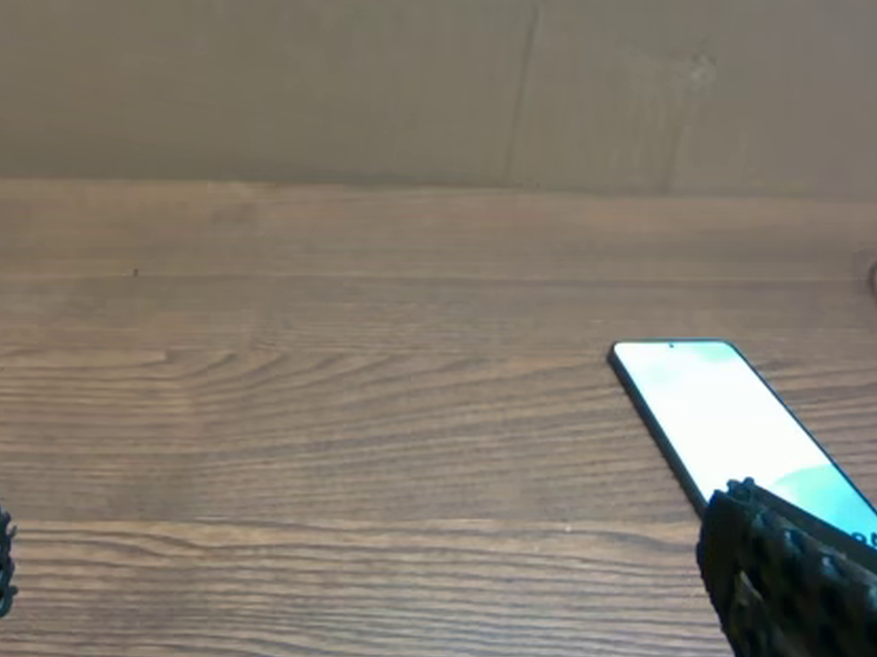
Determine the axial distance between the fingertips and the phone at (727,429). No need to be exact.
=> Estimated 0.20 meters.
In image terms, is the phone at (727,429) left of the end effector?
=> No
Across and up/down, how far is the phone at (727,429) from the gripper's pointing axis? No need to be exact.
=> Move the gripper 0.19 meters right and 0.15 meters down.
